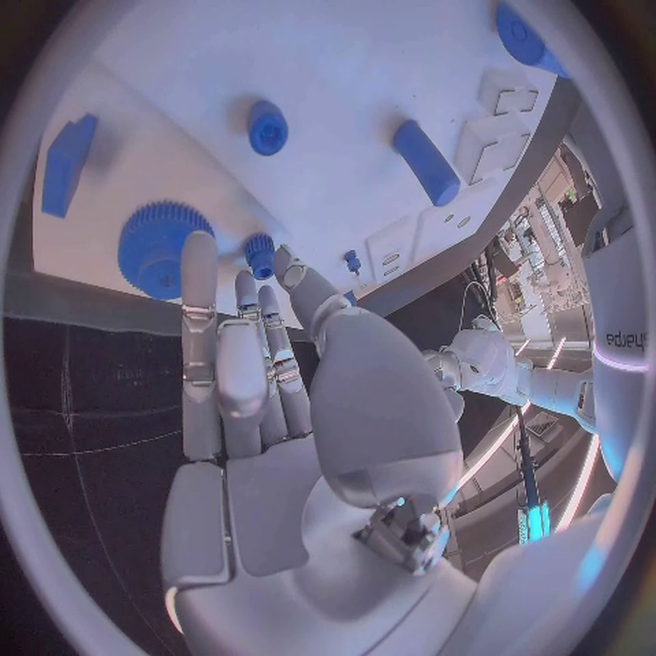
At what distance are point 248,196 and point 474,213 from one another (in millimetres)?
288

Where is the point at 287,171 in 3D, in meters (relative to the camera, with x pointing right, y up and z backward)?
(-0.017, 0.061, -0.077)

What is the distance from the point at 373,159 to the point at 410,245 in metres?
0.164

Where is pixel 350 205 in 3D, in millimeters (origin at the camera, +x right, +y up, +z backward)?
(21, 71, -122)

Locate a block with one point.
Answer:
[66, 164]

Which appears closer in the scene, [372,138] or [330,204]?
[372,138]

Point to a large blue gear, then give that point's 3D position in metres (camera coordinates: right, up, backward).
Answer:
[163, 246], at (-0.082, 0.033, -0.070)

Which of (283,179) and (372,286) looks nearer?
(283,179)

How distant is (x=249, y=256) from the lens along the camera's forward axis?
12.2 cm

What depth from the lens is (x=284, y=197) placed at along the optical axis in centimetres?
9.0

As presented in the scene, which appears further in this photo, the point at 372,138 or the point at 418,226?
the point at 418,226

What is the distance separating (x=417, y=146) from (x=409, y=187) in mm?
73

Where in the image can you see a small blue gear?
(261, 249)

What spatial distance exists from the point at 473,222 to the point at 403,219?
16.9 centimetres

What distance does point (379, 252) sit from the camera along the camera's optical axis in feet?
0.657

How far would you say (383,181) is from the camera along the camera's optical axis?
103 mm

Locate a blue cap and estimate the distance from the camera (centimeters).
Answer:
(267, 126), 4.5 centimeters

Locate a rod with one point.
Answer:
[427, 160]

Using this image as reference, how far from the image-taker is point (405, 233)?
185 millimetres

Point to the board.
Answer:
(342, 82)

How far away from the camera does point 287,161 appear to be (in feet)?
0.236

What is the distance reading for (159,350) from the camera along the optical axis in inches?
20.07

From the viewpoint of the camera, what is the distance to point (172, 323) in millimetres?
163
